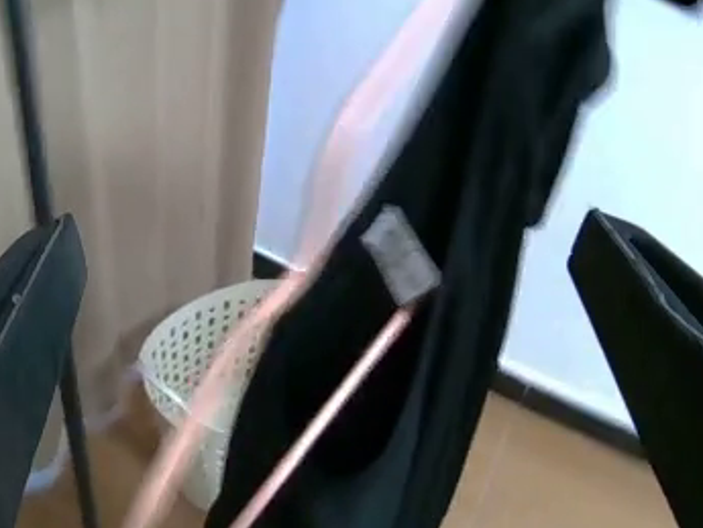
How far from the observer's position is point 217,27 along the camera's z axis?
1.179 metres

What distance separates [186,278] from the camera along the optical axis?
148.8 centimetres

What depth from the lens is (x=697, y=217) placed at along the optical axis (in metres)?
1.317

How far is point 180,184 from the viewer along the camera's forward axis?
1284 millimetres

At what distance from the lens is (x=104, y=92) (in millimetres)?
948

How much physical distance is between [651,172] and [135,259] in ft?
3.263

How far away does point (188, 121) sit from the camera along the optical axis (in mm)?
1219

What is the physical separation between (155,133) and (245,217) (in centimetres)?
46.5

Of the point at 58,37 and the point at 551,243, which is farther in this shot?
the point at 551,243

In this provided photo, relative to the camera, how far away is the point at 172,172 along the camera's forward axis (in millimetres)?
1238

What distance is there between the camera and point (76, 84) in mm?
881

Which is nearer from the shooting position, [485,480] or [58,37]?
[58,37]

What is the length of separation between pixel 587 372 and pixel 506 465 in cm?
29.6

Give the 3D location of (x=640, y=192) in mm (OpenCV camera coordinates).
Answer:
(554, -139, 1331)

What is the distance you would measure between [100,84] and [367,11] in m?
0.569

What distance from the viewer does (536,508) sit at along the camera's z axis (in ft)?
4.908

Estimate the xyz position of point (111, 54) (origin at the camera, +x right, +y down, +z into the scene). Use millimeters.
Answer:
(-352, -308, 926)

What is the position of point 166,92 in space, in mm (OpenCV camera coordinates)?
(-321, -296, 1104)

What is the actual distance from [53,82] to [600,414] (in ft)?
4.710

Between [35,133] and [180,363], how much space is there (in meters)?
0.886
